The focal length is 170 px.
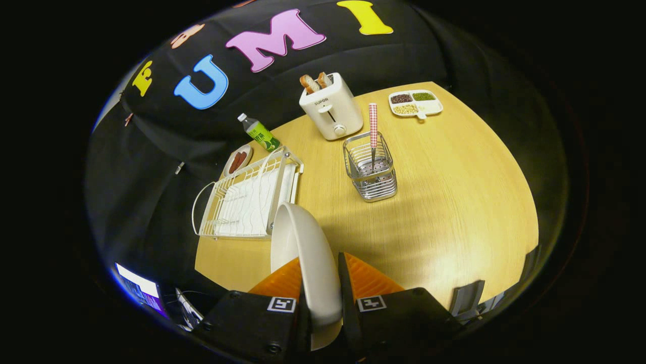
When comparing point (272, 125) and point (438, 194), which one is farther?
point (272, 125)

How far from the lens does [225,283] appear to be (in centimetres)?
38.1

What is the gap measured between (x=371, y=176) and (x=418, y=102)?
13.96 inches

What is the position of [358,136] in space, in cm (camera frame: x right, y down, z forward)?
(5.5, -10.6, 27.6)

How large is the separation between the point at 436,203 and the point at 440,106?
0.316 metres

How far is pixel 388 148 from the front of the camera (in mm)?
356

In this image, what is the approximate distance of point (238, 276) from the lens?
14.61 inches

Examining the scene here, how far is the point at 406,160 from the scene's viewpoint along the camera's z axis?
1.046 feet

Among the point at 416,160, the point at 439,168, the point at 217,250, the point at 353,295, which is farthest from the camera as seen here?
the point at 217,250

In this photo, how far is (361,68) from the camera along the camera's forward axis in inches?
19.72

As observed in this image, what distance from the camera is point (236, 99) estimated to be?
1.937 ft

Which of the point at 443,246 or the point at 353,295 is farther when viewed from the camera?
the point at 443,246

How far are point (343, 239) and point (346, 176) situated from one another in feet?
0.528

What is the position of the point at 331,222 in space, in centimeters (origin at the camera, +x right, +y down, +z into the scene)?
(0.8, 7.8, 33.3)

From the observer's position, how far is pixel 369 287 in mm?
82

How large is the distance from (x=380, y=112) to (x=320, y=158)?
247 millimetres

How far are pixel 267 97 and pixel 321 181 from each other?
56.7cm

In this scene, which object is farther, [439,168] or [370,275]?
[439,168]

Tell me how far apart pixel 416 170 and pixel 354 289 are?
0.292 m

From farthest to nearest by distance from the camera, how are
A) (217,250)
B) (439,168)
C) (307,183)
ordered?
1. (217,250)
2. (307,183)
3. (439,168)

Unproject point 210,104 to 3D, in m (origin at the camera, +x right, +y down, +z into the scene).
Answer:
(-0.588, -0.486, 0.571)

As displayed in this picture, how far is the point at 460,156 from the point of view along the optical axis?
254 mm

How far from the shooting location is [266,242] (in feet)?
1.274
